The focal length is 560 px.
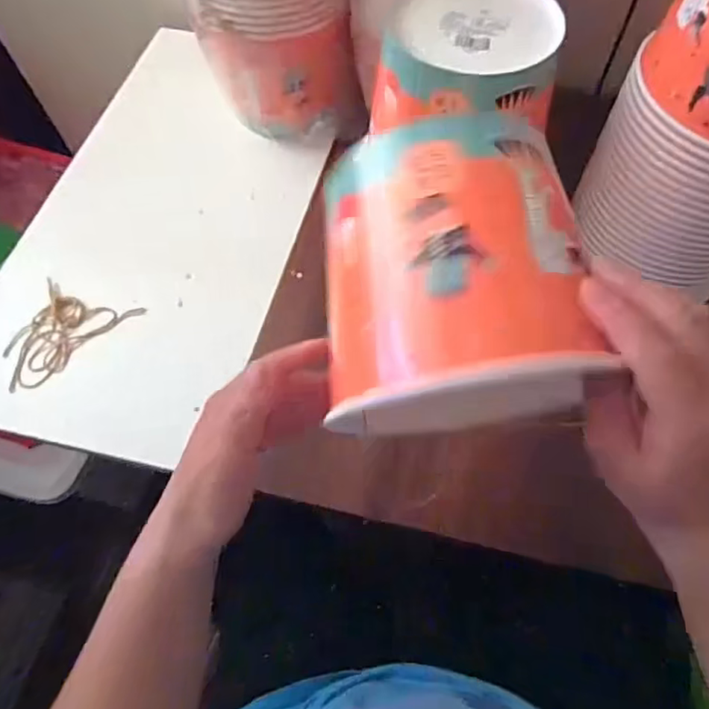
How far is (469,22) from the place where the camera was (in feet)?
1.41

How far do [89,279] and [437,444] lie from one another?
1.272 ft

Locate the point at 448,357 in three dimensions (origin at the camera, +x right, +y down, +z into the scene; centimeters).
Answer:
(4.4, 0.2, 26.1)

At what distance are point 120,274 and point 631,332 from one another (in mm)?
505

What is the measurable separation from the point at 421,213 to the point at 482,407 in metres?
0.15

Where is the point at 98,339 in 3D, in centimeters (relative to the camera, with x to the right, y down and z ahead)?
(-24.9, -1.5, 55.9)

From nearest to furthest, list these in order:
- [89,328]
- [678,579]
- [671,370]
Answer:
[671,370] < [678,579] < [89,328]

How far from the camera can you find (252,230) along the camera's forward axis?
619 mm

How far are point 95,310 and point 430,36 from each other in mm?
397

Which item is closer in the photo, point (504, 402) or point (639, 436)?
point (639, 436)

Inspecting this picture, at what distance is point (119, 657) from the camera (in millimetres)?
309

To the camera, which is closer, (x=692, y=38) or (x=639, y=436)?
(x=639, y=436)

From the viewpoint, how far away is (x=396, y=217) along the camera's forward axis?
0.880 ft

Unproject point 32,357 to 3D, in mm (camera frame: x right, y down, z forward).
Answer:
(-305, 3, 546)

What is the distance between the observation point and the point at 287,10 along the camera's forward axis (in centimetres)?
54.0

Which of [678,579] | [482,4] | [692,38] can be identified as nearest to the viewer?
[678,579]

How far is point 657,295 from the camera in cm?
24.3

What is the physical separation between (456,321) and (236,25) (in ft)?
1.48

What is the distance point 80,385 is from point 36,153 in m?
0.87

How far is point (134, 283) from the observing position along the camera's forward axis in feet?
1.91

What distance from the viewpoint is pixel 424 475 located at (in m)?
0.49

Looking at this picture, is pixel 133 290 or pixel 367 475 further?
pixel 133 290

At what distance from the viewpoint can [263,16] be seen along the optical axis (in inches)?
21.39
